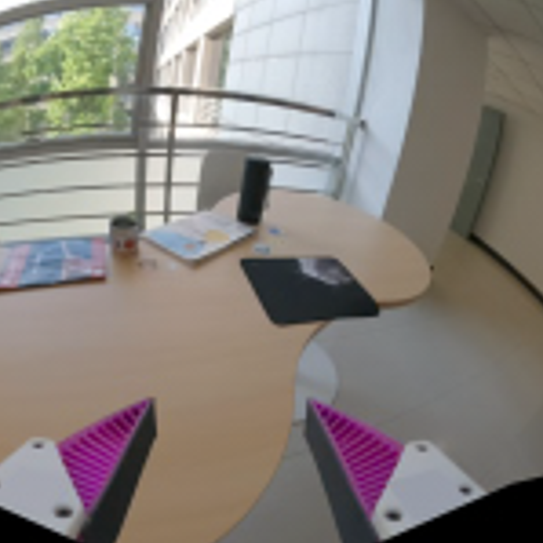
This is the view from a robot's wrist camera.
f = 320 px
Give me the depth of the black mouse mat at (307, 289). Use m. The black mouse mat at (307, 289) sits about 0.752 metres away.
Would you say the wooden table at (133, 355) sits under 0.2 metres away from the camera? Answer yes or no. No
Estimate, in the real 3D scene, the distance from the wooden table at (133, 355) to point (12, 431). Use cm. Roughly 24.4 centimetres.
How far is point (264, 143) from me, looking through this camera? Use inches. I'd say 85.7 inches.
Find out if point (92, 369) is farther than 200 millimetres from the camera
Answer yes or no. Yes
